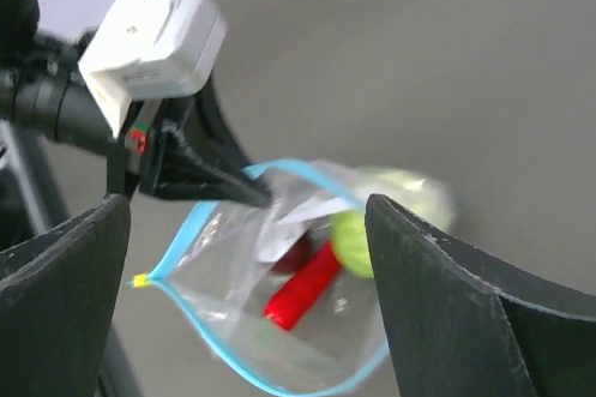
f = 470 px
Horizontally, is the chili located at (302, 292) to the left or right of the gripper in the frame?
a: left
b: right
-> b
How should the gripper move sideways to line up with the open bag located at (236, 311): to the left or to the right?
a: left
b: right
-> a
